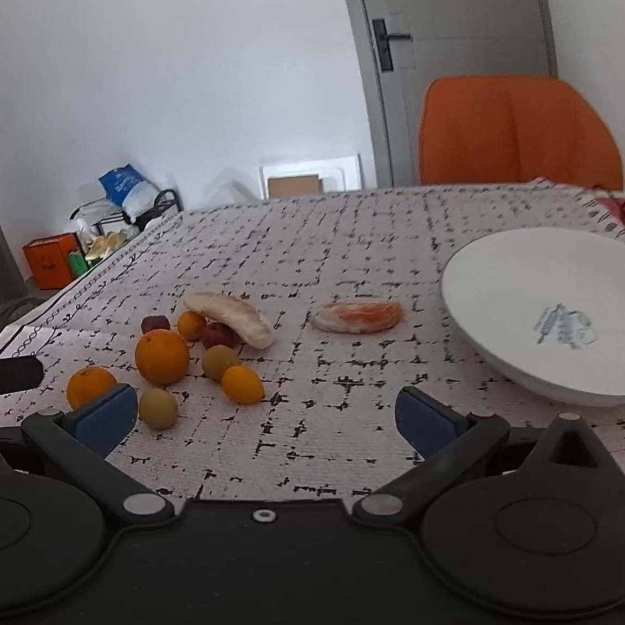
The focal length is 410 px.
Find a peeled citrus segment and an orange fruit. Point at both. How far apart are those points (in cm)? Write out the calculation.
Peeled citrus segment: pixel (356, 316), depth ~ 28.4 cm
Orange fruit: pixel (161, 350), depth ~ 27.6 cm
Difference across the image ~ 14.0 cm
Depth difference = 28.4 - 27.6 = 0.8 cm
Total distance = sqrt(difference across the image**2 + depth difference**2) = sqrt(14.0**2 + 0.8**2) = 14.0 cm
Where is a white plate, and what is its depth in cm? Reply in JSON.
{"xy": [579, 316], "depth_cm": 23.3}
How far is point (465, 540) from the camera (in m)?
0.04
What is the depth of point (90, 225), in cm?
203.0
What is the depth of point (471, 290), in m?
0.27
